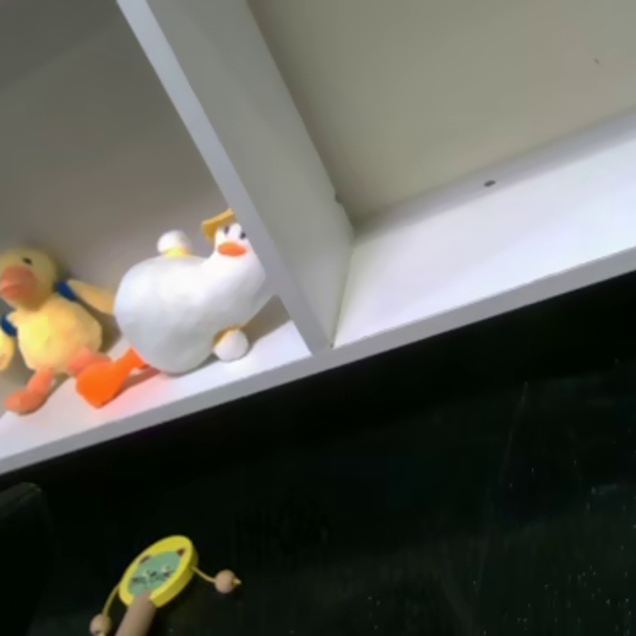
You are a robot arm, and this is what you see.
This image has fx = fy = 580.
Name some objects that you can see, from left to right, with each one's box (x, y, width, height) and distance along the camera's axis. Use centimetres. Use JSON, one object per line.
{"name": "white duck plush toy", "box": [78, 210, 194, 196], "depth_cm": 35.1}
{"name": "yellow rattle drum", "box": [90, 535, 150, 101], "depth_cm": 34.6}

